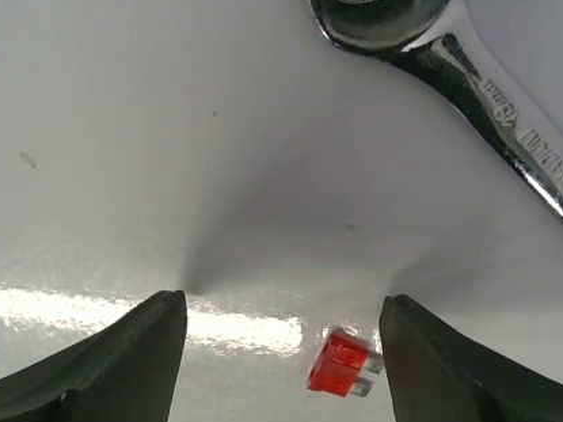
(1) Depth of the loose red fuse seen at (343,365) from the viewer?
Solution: 0.160 m
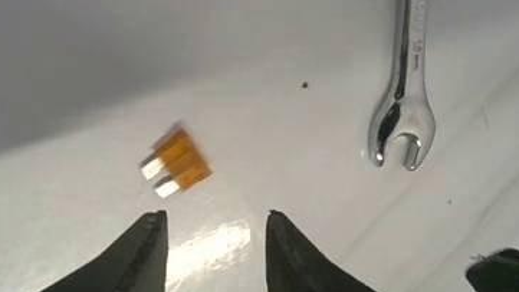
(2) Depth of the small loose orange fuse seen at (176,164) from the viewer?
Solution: 0.192 m
